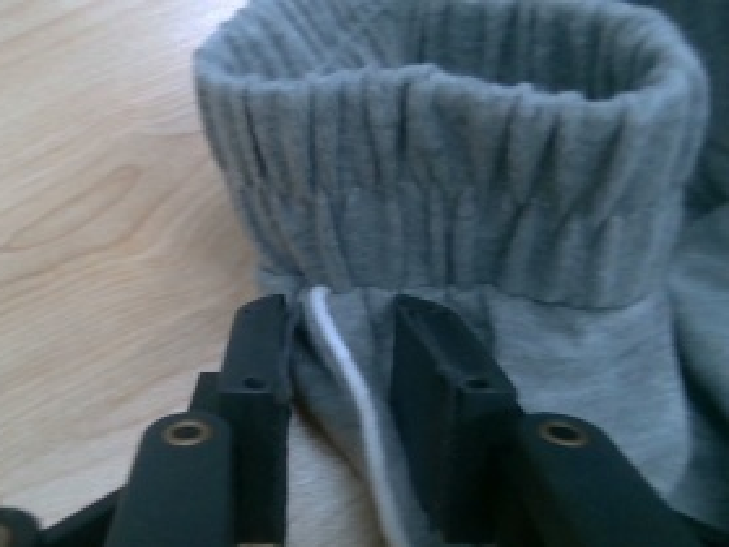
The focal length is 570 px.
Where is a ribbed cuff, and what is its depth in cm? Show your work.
Position in the image: (454, 139)
Edges: (214, 153), (693, 153)
Size in the image = 693 - 214 = 479 px
Physical size ≈ 7.2 cm
Distance from the camera = focal length * physical size / size in the image = 570 * 7.2 / 479 = 8.6 cm
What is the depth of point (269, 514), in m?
0.074
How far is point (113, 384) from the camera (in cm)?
11.2
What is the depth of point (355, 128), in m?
0.086
